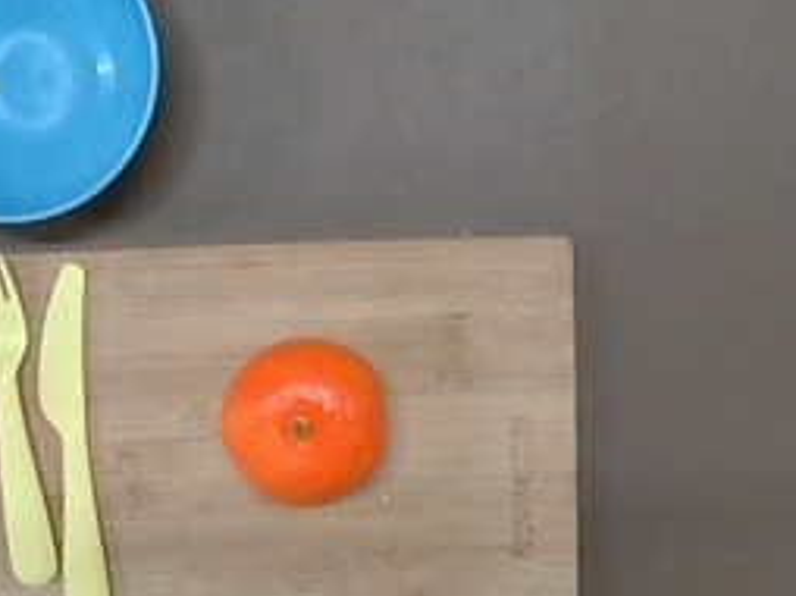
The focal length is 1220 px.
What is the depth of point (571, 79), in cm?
56.6
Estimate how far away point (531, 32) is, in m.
0.564
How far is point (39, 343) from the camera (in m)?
0.572
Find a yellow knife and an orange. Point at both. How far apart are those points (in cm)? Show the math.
Yellow knife: pixel (64, 346), depth ~ 57.0 cm
Orange: pixel (305, 409), depth ~ 52.3 cm
Gap across the image ~ 12.0 cm
Depth gap = 57.0 - 52.3 = 4.7 cm
Total distance = sqrt(gap across the image**2 + depth gap**2) = sqrt(12.0**2 + 4.7**2) = 12.9 cm
